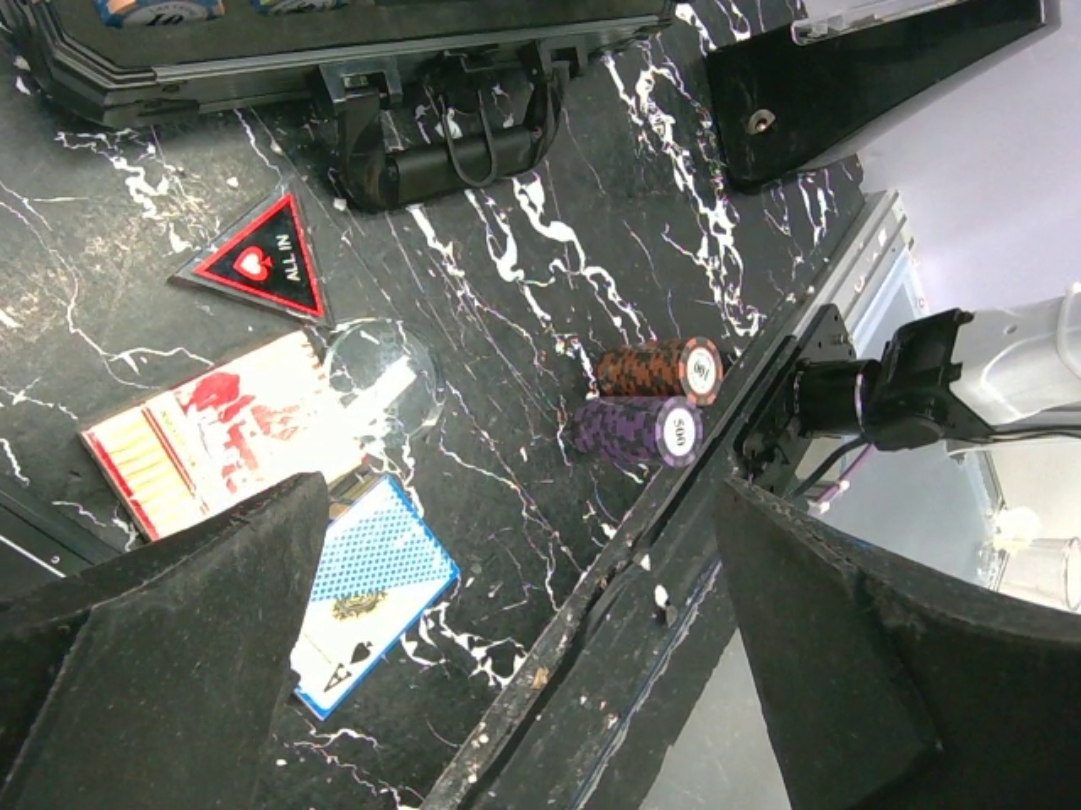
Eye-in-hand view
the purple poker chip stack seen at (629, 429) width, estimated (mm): 37
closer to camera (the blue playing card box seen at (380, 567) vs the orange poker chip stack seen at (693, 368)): blue playing card box
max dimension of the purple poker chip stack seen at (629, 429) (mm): 76
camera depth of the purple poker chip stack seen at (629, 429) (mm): 371
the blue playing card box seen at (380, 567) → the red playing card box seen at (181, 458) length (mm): 99
